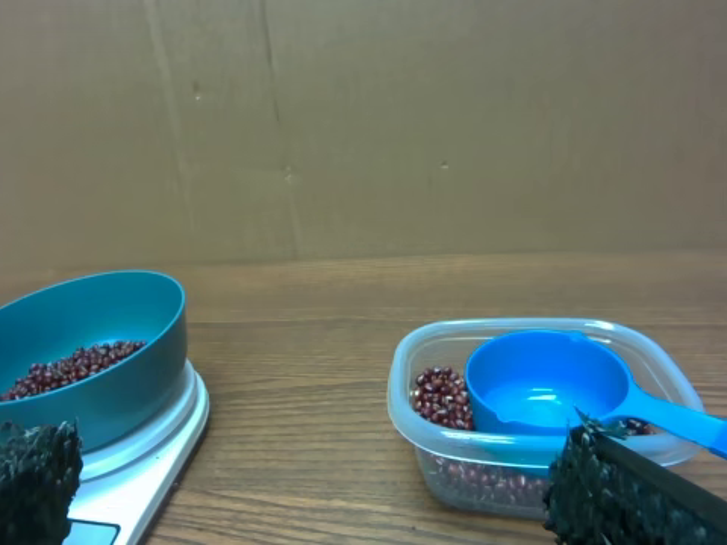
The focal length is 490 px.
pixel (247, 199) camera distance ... 63.2 centimetres
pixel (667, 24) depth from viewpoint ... 50.6 centimetres
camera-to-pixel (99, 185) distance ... 64.8 centimetres
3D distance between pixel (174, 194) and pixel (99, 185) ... 11.3 centimetres
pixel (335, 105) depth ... 57.1 centimetres
